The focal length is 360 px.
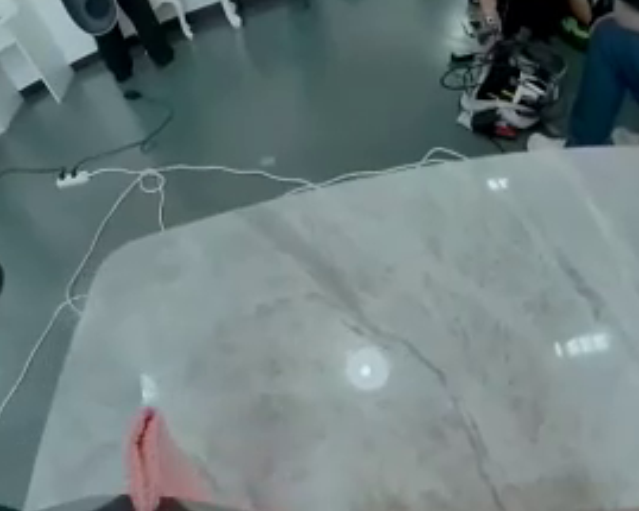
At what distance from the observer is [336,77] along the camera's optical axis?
1.85 metres

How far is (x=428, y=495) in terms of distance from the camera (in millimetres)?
172

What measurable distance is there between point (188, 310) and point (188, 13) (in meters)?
3.06

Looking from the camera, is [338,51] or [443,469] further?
[338,51]

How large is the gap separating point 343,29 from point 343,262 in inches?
93.95

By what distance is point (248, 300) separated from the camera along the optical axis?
0.24 m

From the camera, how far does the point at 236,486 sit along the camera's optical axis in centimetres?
17.0

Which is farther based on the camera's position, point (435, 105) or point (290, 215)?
point (435, 105)

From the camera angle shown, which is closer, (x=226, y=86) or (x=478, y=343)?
(x=478, y=343)

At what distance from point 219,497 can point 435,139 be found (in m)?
1.55

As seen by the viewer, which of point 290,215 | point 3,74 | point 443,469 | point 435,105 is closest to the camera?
point 443,469

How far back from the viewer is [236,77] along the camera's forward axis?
196.3 centimetres

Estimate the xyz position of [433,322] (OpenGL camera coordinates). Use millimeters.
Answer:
(69, -38, -230)

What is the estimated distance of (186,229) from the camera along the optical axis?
286 mm

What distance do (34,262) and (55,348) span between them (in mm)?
511

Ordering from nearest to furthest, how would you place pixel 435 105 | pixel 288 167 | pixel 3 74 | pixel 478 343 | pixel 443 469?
1. pixel 443 469
2. pixel 478 343
3. pixel 288 167
4. pixel 435 105
5. pixel 3 74

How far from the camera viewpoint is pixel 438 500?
0.559 feet

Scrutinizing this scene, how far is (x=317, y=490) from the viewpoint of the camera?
17.2 centimetres

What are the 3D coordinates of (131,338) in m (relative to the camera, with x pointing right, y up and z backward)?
(-0.129, -0.058, -0.225)

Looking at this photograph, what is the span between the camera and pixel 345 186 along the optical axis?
0.988ft

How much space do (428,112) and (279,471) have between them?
1685mm

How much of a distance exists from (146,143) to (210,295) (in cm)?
172.4

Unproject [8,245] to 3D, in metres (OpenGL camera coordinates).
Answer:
(-1.483, 0.111, -1.329)
